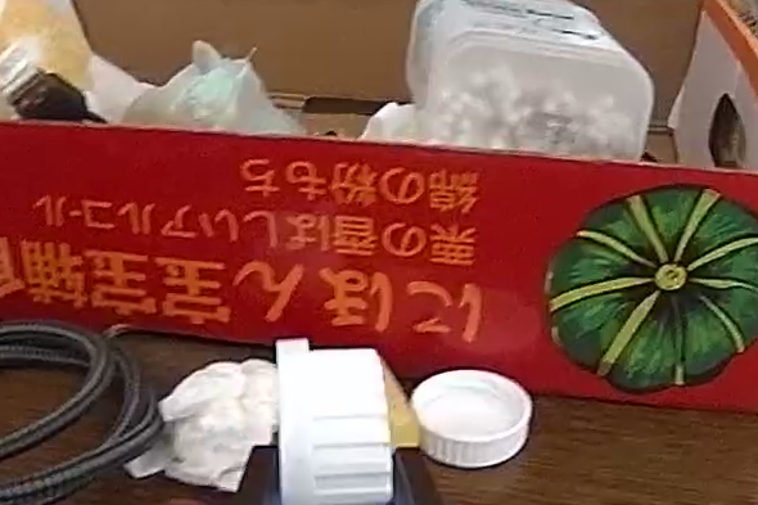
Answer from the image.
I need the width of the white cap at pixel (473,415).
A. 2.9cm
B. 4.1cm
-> A. 2.9cm
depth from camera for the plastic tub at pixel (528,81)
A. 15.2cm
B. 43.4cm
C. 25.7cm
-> C. 25.7cm
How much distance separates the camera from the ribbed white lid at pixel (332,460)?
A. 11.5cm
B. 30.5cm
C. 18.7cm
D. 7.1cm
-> A. 11.5cm
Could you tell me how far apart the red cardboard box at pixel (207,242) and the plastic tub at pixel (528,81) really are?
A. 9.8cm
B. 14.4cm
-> A. 9.8cm
